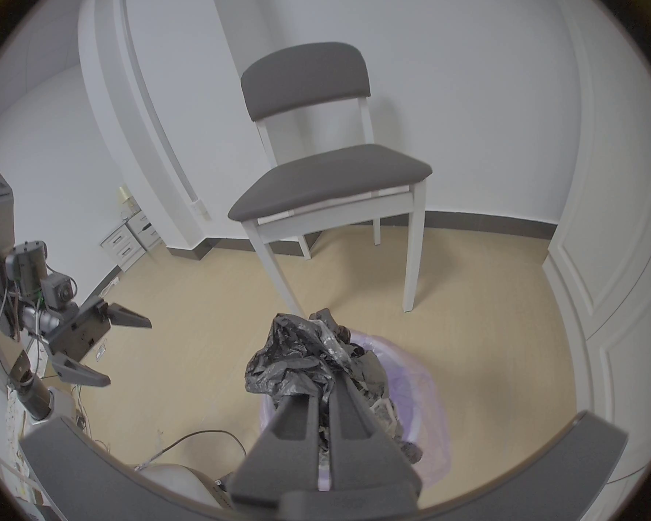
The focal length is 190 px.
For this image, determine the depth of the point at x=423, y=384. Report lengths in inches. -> Depth: 8.5 inches.
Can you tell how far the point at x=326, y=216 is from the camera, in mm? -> About 350 millimetres from the camera.
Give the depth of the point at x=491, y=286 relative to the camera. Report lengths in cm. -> About 53.5 centimetres.
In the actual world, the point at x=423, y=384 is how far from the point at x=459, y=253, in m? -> I get 0.662 metres.
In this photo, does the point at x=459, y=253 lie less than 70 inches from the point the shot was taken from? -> yes
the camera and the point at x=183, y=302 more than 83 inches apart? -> no
